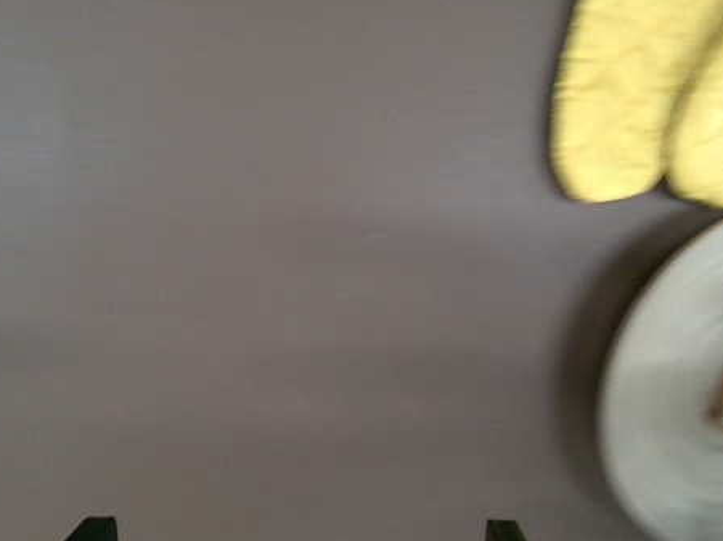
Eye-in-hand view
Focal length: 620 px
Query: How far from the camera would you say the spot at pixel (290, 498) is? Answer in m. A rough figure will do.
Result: Somewhere near 0.47 m.
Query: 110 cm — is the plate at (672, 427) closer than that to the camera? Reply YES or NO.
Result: YES
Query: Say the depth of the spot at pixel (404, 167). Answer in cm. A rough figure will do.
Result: 46 cm or so.
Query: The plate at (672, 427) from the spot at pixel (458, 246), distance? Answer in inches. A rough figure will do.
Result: It comes to 10 in.
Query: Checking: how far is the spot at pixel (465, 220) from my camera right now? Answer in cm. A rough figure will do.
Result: Depth: 47 cm.
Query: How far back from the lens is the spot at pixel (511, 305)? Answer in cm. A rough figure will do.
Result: The camera is 49 cm from the spot at pixel (511, 305).
